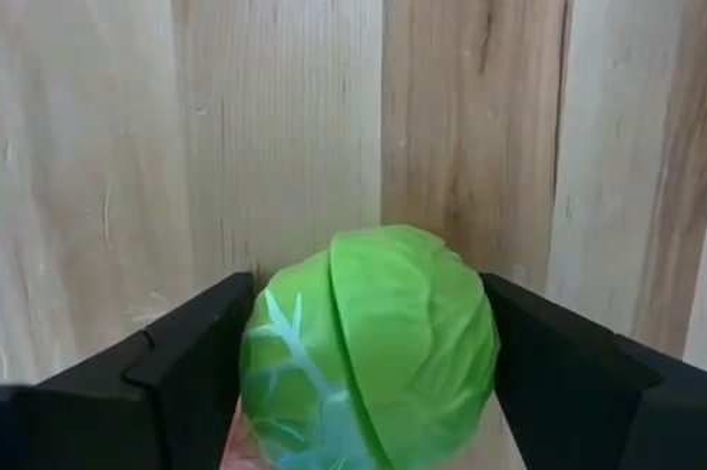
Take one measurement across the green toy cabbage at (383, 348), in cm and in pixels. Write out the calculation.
Physical size ≈ 4.8 cm
Endpoints: (241, 348), (498, 348)
Size in the image = 498 - 241 = 257 px
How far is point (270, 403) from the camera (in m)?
0.081
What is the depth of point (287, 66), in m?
0.097
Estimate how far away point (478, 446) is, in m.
0.125
